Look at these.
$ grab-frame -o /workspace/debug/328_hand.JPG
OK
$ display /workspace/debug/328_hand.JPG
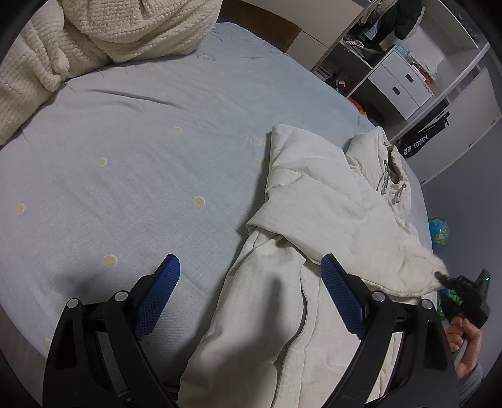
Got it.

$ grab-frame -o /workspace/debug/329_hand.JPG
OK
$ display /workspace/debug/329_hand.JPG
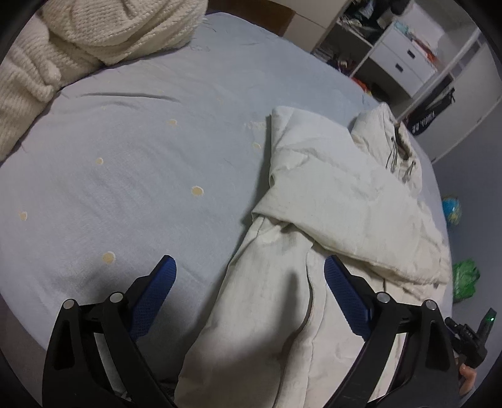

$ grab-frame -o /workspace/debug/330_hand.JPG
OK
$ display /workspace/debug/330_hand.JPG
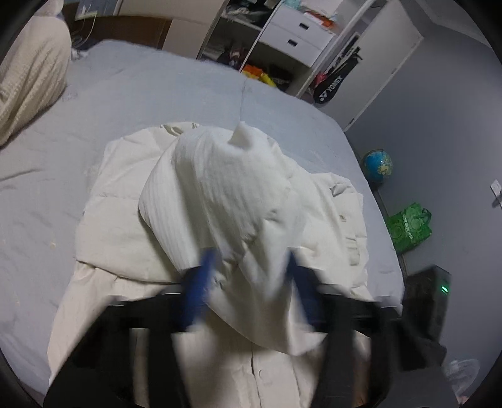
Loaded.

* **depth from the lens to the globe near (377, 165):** 132.0 cm
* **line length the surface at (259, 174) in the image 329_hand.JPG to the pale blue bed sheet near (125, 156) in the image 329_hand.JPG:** 16.5 cm
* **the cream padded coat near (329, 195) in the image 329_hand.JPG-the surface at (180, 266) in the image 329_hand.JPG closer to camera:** the surface at (180, 266) in the image 329_hand.JPG
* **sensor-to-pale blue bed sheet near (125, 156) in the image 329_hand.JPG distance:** 18.2 cm
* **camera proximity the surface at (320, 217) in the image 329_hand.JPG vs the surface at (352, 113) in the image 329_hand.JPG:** the surface at (320, 217) in the image 329_hand.JPG
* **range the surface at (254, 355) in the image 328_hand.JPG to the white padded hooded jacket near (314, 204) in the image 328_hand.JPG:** 15.6 cm
